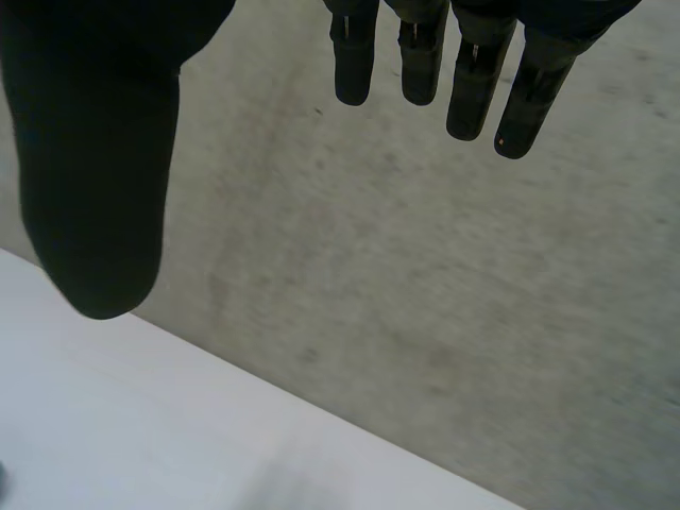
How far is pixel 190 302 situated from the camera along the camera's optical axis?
0.693 meters

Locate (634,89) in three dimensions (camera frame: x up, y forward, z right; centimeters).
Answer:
(21.7, 55.7, 40.1)

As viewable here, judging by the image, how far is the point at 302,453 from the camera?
560 millimetres

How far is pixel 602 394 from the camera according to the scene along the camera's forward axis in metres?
0.601

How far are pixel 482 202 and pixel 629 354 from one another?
0.983 feet

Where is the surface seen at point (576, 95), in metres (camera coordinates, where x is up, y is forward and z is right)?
(0.215, 0.569, 0.329)

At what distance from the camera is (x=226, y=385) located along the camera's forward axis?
0.625m

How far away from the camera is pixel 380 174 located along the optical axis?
62.4cm

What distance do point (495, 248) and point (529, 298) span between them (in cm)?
8.8

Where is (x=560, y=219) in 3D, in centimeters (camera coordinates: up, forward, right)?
(4.5, 58.8, 31.7)

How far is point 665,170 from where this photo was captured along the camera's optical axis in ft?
1.836

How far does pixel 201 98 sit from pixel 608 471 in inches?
32.92

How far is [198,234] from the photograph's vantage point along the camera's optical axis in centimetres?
68.0

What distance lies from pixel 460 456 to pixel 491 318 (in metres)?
0.223

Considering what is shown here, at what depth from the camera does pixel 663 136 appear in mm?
556

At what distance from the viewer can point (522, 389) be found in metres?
0.620

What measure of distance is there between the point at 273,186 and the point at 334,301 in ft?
0.662

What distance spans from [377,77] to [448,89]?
10.4cm
